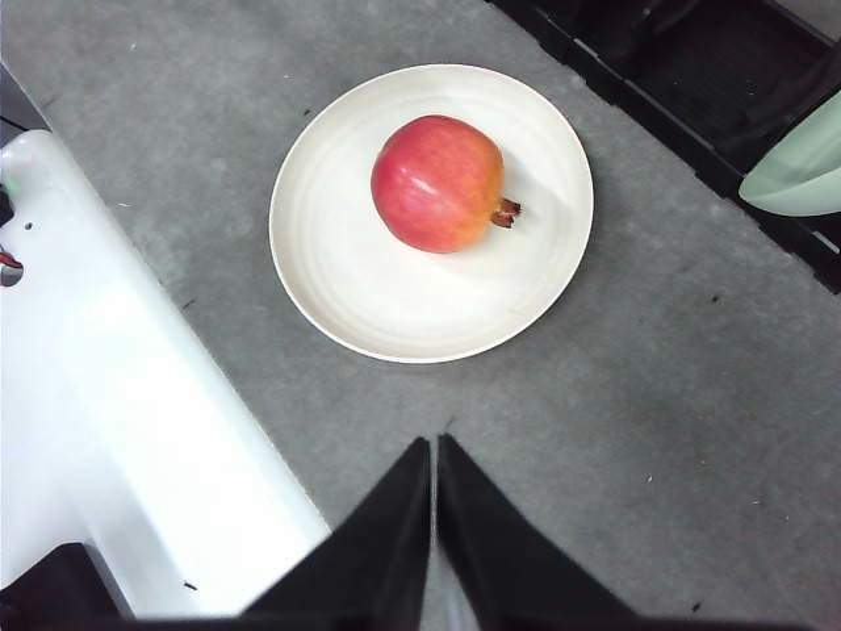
Prompt: Give your best guess for how wide the pomegranate is. (in centimeters) Leave out the unit.
Response: 7.6

Prompt: Depth comparison between the pomegranate and the white plate: which is farther?
Response: white plate

Prompt: Estimate depth: the grey counter. (in centimeters) Leave out the unit.
Response: 33.3

Prompt: the depth at the black rack, in centimeters? Leave out the unit.
Response: 38.6

